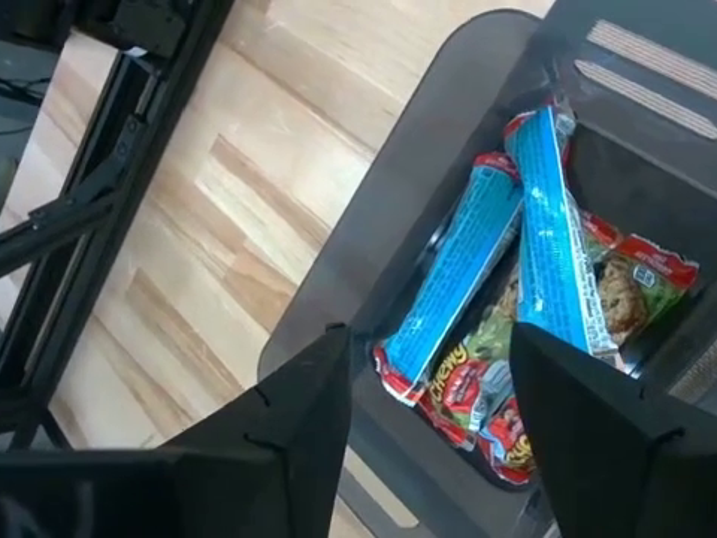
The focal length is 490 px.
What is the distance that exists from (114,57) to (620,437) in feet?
1.594

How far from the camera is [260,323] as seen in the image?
13.34 inches

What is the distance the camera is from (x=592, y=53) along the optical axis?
0.746 ft

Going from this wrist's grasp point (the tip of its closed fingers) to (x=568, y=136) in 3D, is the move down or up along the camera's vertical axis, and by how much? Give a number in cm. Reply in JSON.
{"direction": "up", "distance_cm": 7.9}

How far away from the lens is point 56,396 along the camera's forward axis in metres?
0.473

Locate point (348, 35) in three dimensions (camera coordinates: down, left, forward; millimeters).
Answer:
(-146, 6, 305)

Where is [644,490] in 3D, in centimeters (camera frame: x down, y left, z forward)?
(2.8, -3.6, 5.9)

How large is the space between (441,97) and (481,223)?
6.3 cm

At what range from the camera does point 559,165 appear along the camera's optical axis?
19.9cm

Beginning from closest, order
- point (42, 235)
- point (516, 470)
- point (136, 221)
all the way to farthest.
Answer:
point (516, 470) < point (42, 235) < point (136, 221)

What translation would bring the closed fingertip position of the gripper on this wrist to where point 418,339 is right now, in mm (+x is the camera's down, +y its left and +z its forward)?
(17, -11, 132)

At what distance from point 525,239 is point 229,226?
0.227m

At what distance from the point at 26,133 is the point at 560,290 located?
1584 millimetres

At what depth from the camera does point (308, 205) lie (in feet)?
1.047

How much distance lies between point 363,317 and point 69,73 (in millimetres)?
386

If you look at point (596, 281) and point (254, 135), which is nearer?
point (596, 281)

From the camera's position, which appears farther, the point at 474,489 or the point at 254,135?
the point at 254,135

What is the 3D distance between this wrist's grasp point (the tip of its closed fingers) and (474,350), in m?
0.126

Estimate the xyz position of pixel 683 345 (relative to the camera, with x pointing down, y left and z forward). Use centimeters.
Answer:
(3.4, -14.1, 20.1)

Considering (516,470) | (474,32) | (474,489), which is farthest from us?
(474,489)

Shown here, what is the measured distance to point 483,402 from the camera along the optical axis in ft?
0.746

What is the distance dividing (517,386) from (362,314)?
0.649ft

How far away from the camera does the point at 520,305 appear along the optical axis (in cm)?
19.2

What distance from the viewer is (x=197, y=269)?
0.374 m

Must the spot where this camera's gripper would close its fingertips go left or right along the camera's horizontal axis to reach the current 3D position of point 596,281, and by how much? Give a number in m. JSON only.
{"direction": "right", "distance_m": 0.082}

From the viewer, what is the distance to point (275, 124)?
33.5 centimetres
